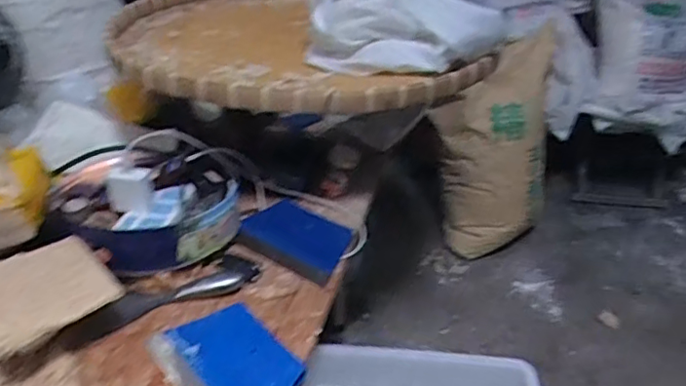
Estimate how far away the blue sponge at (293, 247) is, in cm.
88.9
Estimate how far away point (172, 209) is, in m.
0.82
